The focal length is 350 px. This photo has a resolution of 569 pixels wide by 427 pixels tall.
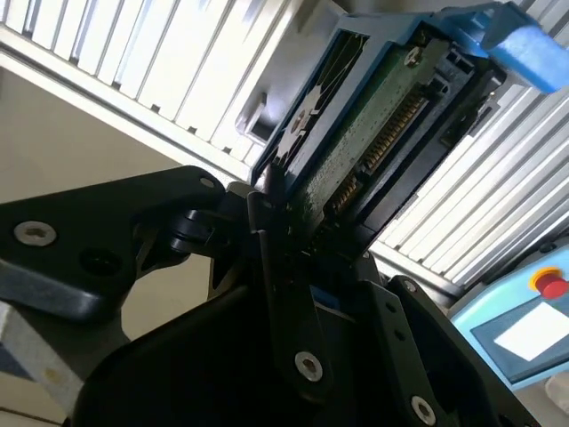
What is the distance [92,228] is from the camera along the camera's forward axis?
0.07 m

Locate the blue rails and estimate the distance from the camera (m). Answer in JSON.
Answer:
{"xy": [525, 44], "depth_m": 0.077}

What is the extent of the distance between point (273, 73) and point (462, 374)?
29.6 centimetres

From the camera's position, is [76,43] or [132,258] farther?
[76,43]

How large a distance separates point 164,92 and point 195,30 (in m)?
0.07

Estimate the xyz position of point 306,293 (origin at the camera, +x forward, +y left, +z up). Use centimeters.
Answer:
(8.7, -0.6, -2.0)

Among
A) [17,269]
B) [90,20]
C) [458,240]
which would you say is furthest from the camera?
[458,240]

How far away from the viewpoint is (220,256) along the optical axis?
0.367 ft

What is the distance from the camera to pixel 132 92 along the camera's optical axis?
0.34 m

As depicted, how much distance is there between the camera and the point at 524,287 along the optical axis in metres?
0.42

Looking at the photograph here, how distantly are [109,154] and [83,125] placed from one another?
124 millimetres

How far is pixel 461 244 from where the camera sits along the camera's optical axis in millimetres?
432

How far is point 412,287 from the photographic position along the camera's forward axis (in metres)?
0.12

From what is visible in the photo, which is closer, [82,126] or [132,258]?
[132,258]

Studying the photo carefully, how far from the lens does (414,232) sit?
42.3 cm

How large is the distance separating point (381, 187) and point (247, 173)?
288 mm

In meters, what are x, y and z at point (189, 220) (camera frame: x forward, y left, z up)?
(0.104, 0.027, -0.003)

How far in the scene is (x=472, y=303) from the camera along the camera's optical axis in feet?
1.43
